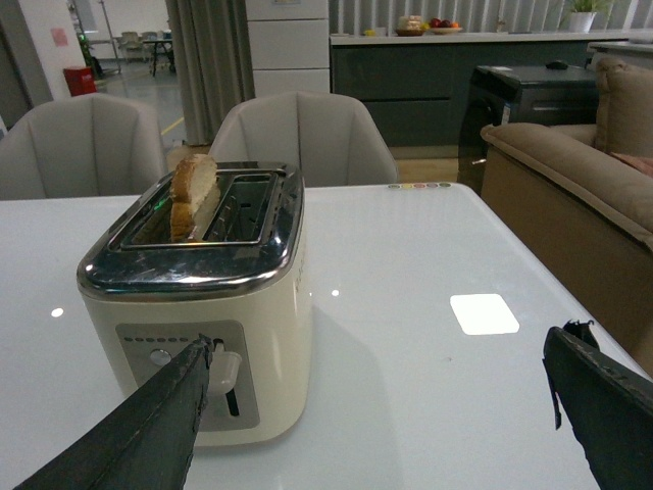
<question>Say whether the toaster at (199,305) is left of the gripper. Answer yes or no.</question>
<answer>Yes</answer>
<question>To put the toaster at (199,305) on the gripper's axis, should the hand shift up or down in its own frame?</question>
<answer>Down</answer>
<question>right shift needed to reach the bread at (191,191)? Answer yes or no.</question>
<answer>No</answer>
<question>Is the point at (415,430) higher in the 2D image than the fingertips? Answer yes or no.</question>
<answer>No</answer>
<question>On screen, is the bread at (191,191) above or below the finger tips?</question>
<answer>Above</answer>
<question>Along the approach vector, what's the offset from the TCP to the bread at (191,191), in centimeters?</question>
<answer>23.2 centimeters</answer>
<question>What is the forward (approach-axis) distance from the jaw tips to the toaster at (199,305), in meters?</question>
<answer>0.125 meters</answer>
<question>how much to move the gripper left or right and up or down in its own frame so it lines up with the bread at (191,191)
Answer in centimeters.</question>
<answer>11.9 centimeters to the left, then 5.4 centimeters down</answer>
